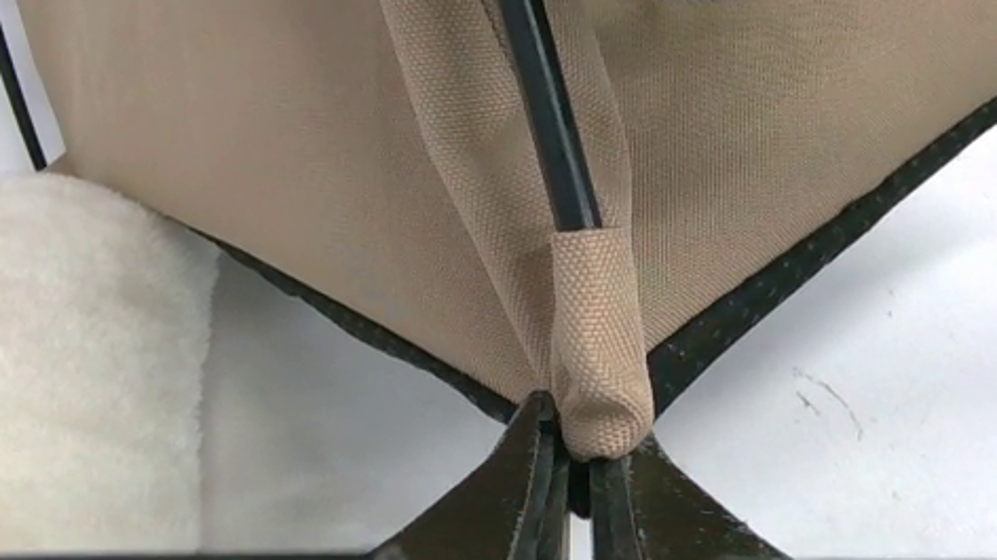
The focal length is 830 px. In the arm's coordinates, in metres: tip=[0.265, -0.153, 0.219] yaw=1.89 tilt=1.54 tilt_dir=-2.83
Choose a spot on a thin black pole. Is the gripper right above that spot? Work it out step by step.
Thin black pole: at (548, 102)
Where the gripper would land: (570, 423)
Error right in the picture ~ -0.013 m
Error up in the picture ~ 0.013 m
Picture right, in the arm's axes = (cos(yaw), sin(yaw)) = (cos(1.89), sin(1.89)) = (-0.314, 0.949)
Picture up, in the arm's axes = (-sin(yaw), cos(yaw)) = (-0.949, -0.314)
Move = error right * picture right + error up * picture up = -0.013 * (-0.314, 0.949) + 0.013 * (-0.949, -0.314) = (-0.008, -0.016) m
New position = tip + move = (0.265, -0.153) + (-0.008, -0.016) = (0.257, -0.169) m
Length of the move = sqrt((-0.008)**2 + (-0.016)**2) = 0.018 m
Lined up (within 0.02 m)? 0.018 < 0.02, so yes
